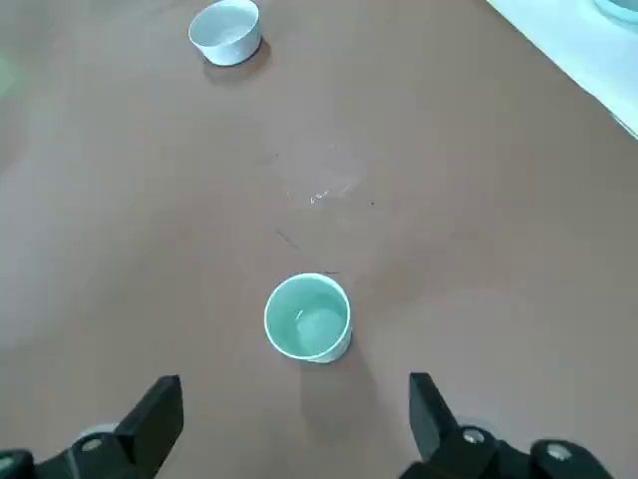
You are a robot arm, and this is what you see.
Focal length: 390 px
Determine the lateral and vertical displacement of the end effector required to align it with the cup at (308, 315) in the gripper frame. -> Go 0.2 inches left and 2.2 inches down.
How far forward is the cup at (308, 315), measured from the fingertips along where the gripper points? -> Looks like 10.0 inches.
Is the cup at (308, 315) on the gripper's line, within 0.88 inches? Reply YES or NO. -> NO.
